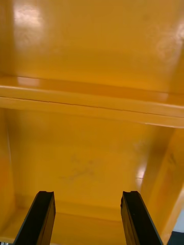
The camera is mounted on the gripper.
depth reading for the yellow bin seen at 92,45: 22.4 centimeters
spatial distance the yellow bin seen at 92,45 to the spot at 64,67: 5.2 centimeters
the spot at 171,86 depth: 23.9 centimeters
spatial distance the spot at 134,21 to the spot at 44,152: 26.8 centimeters
